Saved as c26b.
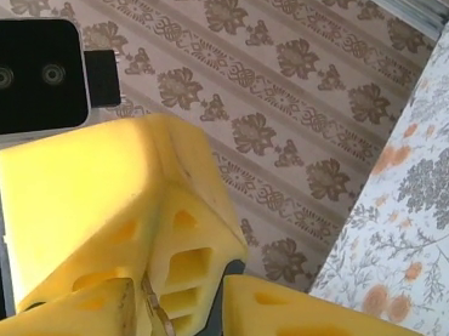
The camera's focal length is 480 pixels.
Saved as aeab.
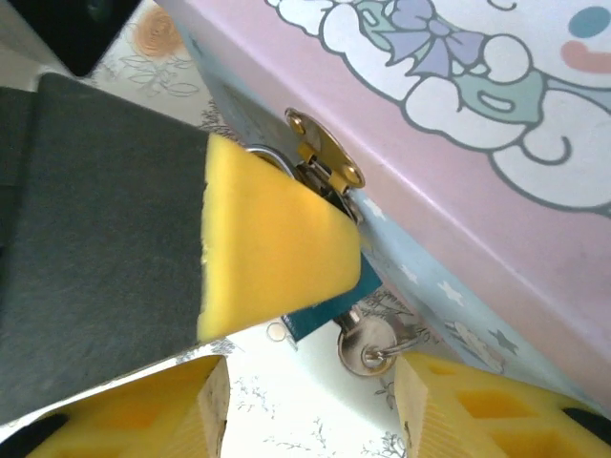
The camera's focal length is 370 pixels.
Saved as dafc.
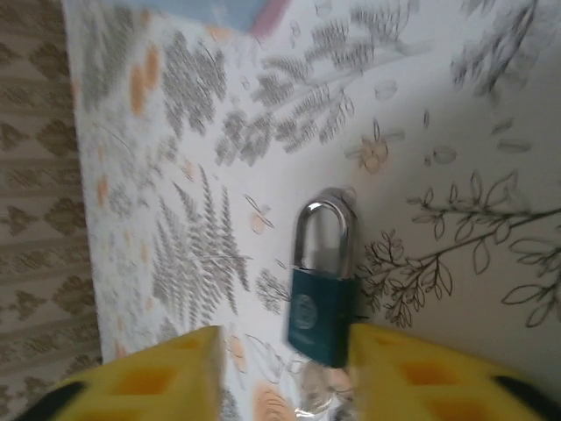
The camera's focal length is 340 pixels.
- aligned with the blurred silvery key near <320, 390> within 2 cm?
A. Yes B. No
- B
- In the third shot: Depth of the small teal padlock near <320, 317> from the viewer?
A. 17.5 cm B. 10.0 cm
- B
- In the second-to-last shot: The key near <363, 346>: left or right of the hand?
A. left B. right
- B
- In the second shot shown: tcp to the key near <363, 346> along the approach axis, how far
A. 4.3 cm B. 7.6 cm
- A
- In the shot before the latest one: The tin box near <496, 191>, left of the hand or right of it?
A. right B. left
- A
